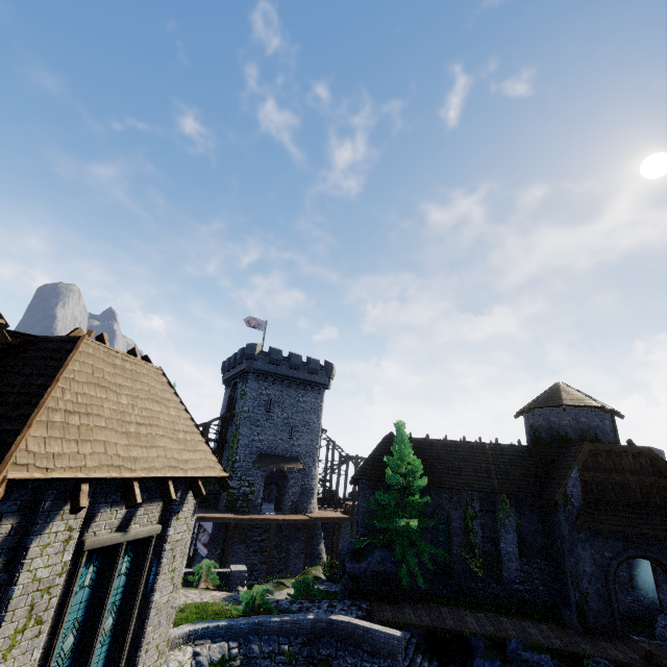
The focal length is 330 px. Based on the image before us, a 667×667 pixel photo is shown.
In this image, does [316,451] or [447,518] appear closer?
[447,518]

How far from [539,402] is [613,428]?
15.0ft

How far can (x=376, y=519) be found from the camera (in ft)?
67.1

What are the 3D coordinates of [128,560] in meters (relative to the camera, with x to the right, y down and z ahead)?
(-5.13, 5.68, 8.36)

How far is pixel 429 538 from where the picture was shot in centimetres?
2172

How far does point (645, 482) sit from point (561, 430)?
5.21m

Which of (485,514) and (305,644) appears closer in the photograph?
(305,644)

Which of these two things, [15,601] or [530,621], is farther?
[530,621]

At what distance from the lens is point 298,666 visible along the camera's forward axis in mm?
12859

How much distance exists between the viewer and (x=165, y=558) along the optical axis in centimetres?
909

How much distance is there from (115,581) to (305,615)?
965cm

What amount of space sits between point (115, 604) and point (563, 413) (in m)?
26.1

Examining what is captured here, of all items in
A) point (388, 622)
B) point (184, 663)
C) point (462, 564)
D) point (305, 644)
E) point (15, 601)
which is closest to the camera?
point (15, 601)

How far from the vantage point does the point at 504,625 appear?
53.4 feet

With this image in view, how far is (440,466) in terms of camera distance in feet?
76.8

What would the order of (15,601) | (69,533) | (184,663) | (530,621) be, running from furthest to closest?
(530,621), (184,663), (69,533), (15,601)

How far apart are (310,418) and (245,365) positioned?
32.3 ft

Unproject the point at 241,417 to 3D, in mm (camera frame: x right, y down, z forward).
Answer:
(-9844, 8954, 35594)

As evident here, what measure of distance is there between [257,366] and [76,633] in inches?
1203

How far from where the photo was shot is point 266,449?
1411 inches

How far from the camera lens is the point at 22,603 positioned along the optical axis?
578cm

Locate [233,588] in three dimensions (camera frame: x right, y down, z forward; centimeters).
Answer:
(-608, 1556, 2036)

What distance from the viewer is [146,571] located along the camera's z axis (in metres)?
8.58
